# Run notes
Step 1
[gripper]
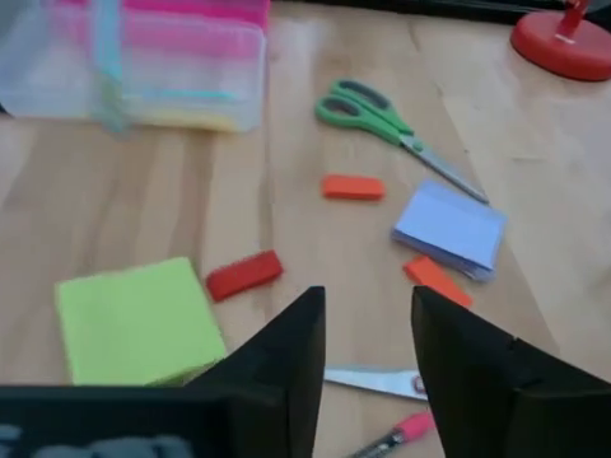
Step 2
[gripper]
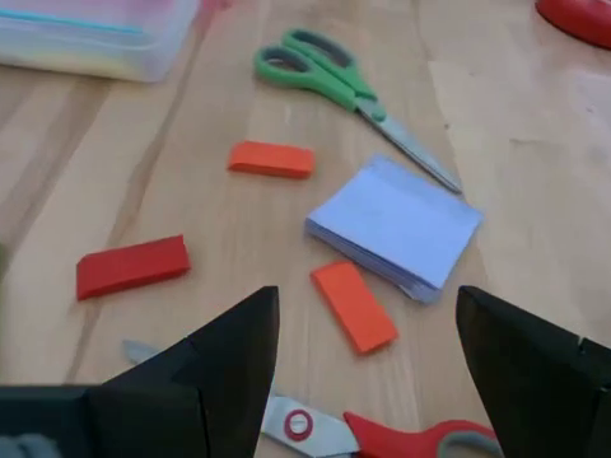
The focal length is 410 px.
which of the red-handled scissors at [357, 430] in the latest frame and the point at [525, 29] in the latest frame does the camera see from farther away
The point at [525, 29] in the latest frame.
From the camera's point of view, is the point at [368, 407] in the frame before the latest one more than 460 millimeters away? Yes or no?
No.
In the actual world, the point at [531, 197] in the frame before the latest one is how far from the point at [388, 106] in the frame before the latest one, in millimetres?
Roughly 160 millimeters.
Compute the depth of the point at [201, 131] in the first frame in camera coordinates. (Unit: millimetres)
Roughly 367 millimeters.
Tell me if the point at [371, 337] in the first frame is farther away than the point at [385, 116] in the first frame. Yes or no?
No.
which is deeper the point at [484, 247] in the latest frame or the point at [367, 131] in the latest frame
The point at [367, 131] in the latest frame.
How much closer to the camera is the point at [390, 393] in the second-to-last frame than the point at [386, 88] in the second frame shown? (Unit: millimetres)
83 millimeters.
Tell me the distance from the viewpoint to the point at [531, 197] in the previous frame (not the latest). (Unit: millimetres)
Roughly 356 millimeters.
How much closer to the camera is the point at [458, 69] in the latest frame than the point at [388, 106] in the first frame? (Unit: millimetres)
63 millimeters.
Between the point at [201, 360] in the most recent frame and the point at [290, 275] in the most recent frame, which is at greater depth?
The point at [290, 275] in the most recent frame.
